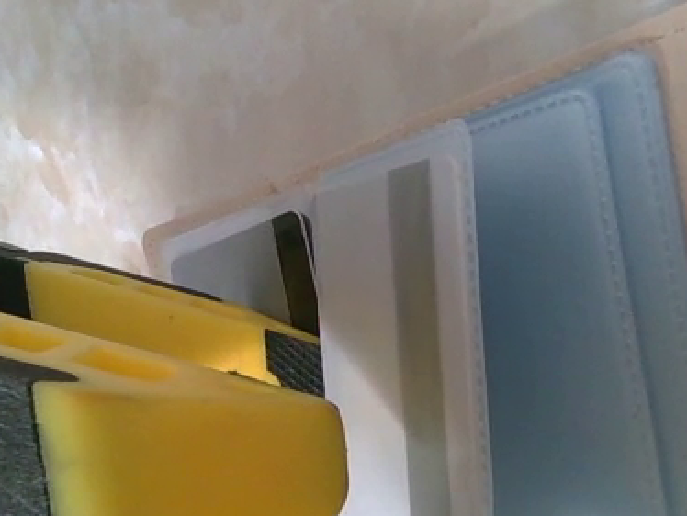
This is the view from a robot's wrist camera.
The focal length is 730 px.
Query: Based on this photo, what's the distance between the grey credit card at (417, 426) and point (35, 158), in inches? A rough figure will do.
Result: Around 9 in.
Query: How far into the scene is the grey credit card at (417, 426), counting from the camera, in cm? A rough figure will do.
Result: Around 10 cm.
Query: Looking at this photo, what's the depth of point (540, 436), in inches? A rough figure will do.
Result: Around 4 in.
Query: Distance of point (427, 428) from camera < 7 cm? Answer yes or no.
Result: No.
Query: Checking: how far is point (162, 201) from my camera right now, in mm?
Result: Around 210 mm.
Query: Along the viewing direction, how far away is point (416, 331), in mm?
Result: Around 100 mm.
